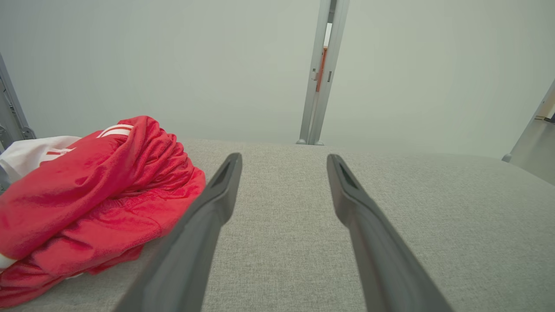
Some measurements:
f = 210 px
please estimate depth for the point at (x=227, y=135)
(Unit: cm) approximately 78.3cm
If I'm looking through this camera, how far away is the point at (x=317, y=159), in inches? approximately 16.8in
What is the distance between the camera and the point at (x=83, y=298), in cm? approximately 17.8cm
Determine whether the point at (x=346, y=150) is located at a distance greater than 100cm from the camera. no
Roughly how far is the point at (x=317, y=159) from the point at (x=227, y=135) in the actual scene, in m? approximately 0.448m
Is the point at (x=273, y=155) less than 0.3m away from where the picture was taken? no
